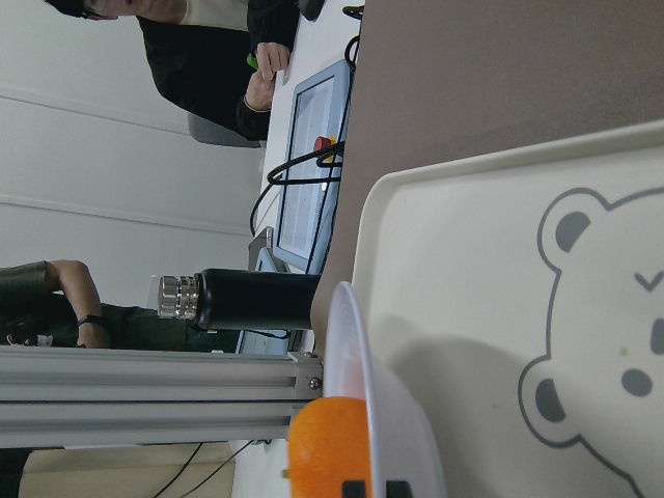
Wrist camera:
Prompt: Estimate how far from the lens the point at (105, 317) is. Use metres. Return JSON.
Response: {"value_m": 1.34}

Prompt: distance from camera to the point at (409, 32)? Use metres. Return JSON.
Response: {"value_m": 0.34}

Prompt: Along the viewing direction, how far away is the point at (402, 420)? Use metres. Return JSON.
Response: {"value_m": 0.19}

Prompt: Which of the two, the point at (536, 443) or the point at (18, 74), is further from the camera? Return JSON.
Response: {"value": "point at (18, 74)"}

Prompt: Find the distance between the point at (10, 76) and the camera. Use metres. Return JSON.
Response: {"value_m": 1.90}

Prompt: From this vantage point, how far off is the point at (123, 249)? Use metres. Return JSON.
Response: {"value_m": 2.09}

